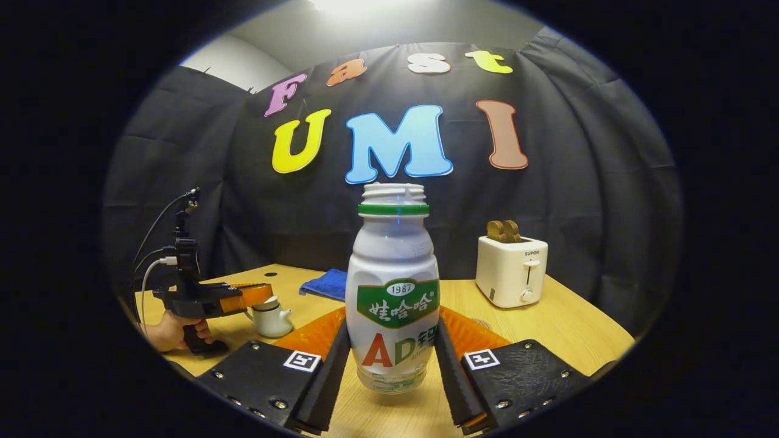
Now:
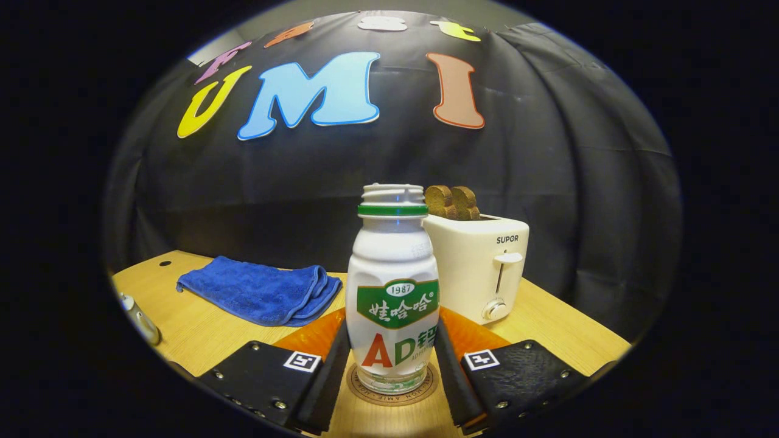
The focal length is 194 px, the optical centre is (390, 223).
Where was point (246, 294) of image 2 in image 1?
hidden
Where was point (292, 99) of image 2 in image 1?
[385, 152]
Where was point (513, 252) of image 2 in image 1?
[536, 260]
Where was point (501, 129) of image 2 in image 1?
[541, 163]
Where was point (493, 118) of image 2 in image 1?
[534, 155]
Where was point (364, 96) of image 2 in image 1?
[440, 152]
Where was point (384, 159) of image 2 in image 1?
[460, 200]
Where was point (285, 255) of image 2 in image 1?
hidden
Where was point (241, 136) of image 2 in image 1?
[349, 180]
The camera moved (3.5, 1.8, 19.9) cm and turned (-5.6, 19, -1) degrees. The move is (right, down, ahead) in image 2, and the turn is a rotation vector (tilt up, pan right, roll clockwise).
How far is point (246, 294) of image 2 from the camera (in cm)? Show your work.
Same point in image 1: hidden, so can't triangulate
Estimated depth ≈ 23.3 cm
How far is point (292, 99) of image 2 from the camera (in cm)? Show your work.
Same point in image 1: (385, 152)
Lens distortion: too large to triangulate
Estimated depth ≈ 32.5 cm
